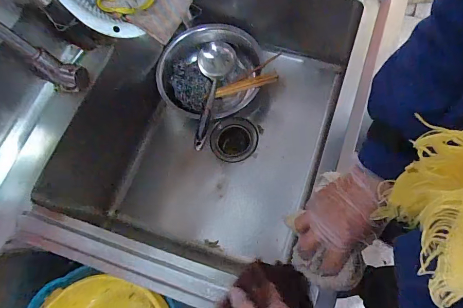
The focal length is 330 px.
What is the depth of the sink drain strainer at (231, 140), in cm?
74.9
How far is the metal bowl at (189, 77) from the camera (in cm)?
76.6
